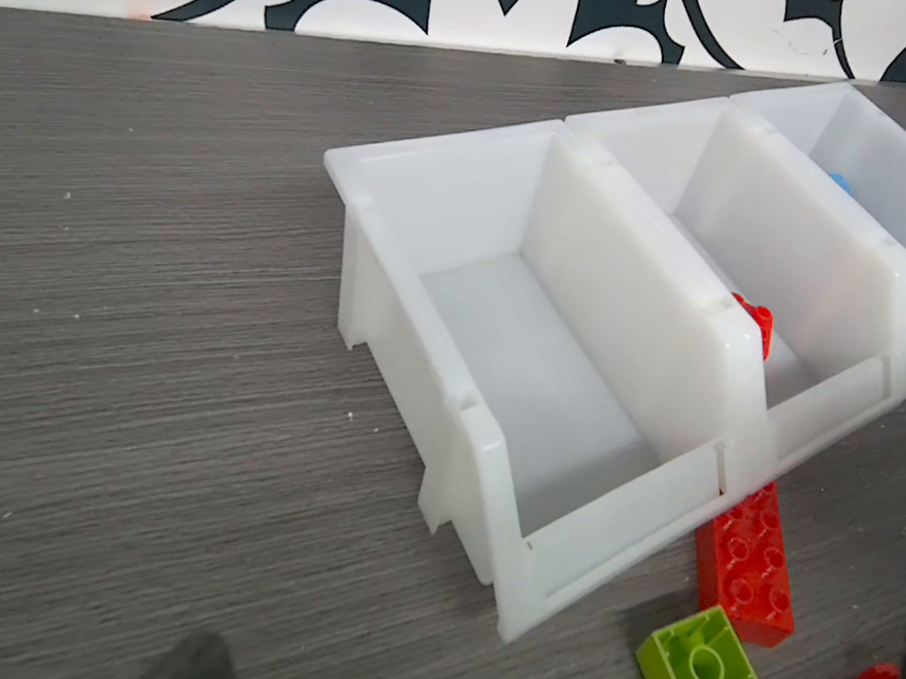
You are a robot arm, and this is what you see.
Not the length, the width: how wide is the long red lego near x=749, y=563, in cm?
Just about 3.8 cm.
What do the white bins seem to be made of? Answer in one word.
Plastic
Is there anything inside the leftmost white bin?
No, the leftmost bin looks empty.
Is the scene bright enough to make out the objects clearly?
Yes, it's well lit
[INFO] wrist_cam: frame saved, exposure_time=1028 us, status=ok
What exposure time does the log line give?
The log line gives an exposure time of 1028 us.
